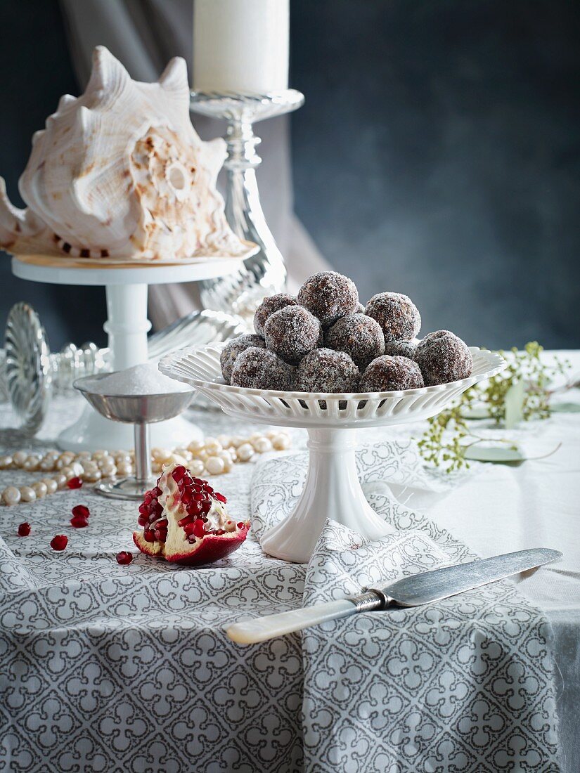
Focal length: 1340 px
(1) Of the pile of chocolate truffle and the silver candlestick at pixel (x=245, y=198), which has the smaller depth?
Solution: The pile of chocolate truffle is closer to the camera.
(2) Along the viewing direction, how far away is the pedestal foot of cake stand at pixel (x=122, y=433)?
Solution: The depth is 1.055 m.
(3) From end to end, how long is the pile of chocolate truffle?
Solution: Approximately 0.141 m.
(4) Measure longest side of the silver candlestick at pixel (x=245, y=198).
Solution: Roughly 0.203 m.
